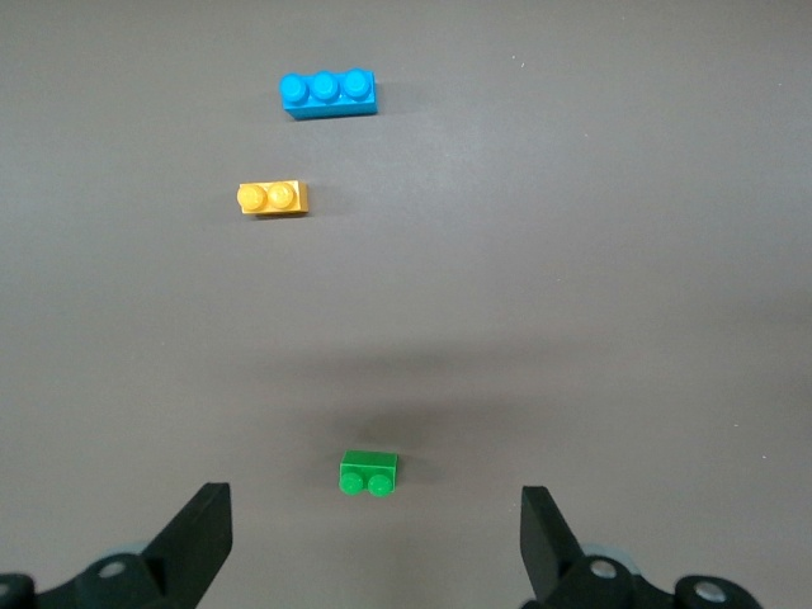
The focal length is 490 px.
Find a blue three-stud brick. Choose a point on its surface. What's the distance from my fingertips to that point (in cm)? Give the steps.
Where the fingertips would meet: at (379, 496), depth ≈ 16.4 cm
Blue three-stud brick: at (325, 94), depth ≈ 48.7 cm
Forward = object depth − fingertip depth = 48.7 − 16.4 = 32.3 cm
Right of the fingertips ≈ -7.4 cm
Down from the fingertips ≈ -27.7 cm
Distance = √(forward² + right² + down²) = √(32.3² + (-7.4)² + (-27.7)²) = 43.2 cm
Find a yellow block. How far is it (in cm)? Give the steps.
Position in the image: (258, 197)
Edges: (237, 199), (306, 196)
Apparent size = √((306 − 237)² + (199 − 196)²) = 69 px
True size ≈ 6.9 cm
Distance = focal length × true size ÷ apparent size = 490 × 6.9 ÷ 69 = 49.0 cm
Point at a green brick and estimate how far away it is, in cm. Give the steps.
Position in the image: (364, 470)
Edges: (340, 471), (395, 475)
Apparent size = √((395 − 340)² + (475 − 471)²) = 55 px
True size ≈ 6.3 cm
Distance = focal length × true size ÷ apparent size = 490 × 6.3 ÷ 55 = 56.1 cm
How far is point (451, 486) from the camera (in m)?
0.593
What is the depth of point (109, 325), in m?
0.577
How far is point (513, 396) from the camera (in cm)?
57.6
